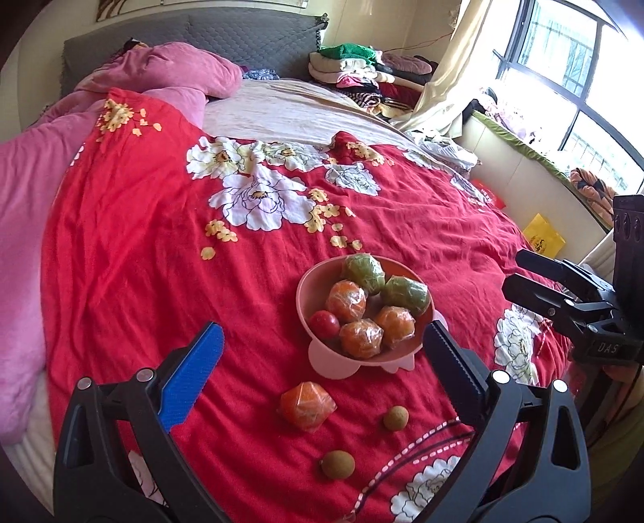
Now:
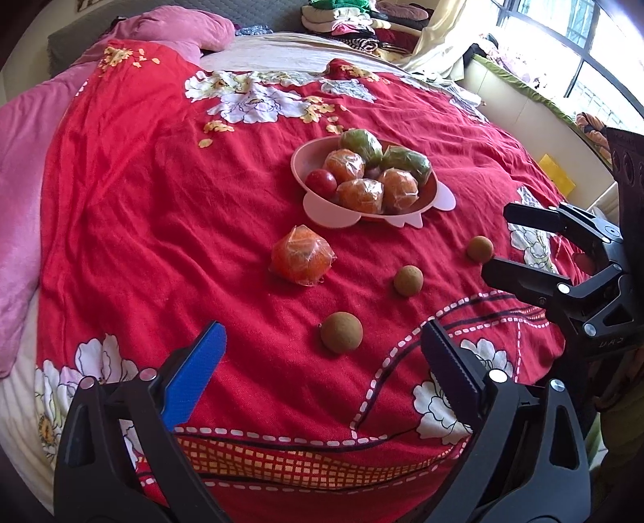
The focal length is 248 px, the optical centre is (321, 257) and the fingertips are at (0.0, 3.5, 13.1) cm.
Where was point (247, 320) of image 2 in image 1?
[263, 461]
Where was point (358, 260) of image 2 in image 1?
[354, 401]
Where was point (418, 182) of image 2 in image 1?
[416, 318]
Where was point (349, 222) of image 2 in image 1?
[349, 373]
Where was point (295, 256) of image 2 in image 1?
[303, 416]
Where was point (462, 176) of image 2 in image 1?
[458, 294]
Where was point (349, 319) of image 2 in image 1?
[344, 456]
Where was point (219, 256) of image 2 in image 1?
[232, 398]
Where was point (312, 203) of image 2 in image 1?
[317, 353]
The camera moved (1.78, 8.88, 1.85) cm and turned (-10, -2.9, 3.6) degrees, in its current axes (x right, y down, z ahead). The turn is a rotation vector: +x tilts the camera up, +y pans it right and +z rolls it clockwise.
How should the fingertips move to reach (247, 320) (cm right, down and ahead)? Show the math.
In image 1: (263, 461)
Lens distortion: too large to triangulate
Depth by eye ≈ 14.6 cm
Right of the camera ≈ -4.6 cm
Down from the camera ≈ 3.9 cm
From the fingertips = (right, down, depth) - fingertips = (-4.6, 3.9, 14.6) - (0.0, 3.5, 13.1) = (-4.6, 0.4, 1.5) cm
Between the fingers? maybe
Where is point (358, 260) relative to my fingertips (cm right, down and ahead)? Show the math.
In image 1: (354, 401)
Lens distortion: too large to triangulate
Depth by eye ≈ 19.1 cm
Right of the camera = (x - centre x) × depth / focal length = (358 - 321) × 19.1 / 248 = 2.8 cm
Down from the camera = (y - centre y) × depth / focal length = (260 - 257) × 19.1 / 248 = 0.2 cm
From the fingertips = (right, down, depth) - fingertips = (2.8, 0.2, 19.1) - (0.0, 3.5, 13.1) = (2.8, -3.3, 6.0) cm
Between the fingers? no
